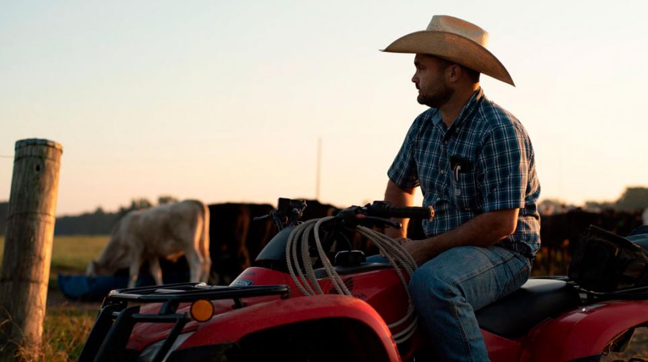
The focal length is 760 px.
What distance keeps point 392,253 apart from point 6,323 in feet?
9.82

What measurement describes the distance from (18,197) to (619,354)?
5.85 m

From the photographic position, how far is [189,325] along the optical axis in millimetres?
2667

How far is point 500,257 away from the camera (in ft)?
11.2

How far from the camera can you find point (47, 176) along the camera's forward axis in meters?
5.17

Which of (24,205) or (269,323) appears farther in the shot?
(24,205)

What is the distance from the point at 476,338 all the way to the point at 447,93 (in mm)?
1211

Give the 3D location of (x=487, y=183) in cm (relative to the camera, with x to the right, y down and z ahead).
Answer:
(74, 1, 343)

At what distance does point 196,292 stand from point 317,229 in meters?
0.61

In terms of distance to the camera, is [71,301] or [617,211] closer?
[71,301]

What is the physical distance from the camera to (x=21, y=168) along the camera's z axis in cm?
512

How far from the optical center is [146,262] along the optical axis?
57.9ft

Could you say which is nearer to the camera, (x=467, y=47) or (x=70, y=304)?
(x=467, y=47)

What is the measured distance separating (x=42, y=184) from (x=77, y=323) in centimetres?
260

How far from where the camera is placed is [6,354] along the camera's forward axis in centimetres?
496

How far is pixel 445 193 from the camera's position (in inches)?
143

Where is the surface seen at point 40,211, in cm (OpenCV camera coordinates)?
(-191, 20, 511)

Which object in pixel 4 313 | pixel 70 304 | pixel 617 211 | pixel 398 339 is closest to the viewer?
pixel 398 339

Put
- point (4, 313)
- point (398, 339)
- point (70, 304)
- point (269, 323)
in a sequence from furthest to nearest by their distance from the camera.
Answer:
point (70, 304) → point (4, 313) → point (398, 339) → point (269, 323)

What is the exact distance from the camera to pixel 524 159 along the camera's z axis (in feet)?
11.3

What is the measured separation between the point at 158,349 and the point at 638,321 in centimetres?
210

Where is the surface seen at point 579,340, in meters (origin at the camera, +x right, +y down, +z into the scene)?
(1.10, 0.68, 3.25)

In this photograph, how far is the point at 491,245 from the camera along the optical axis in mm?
3442
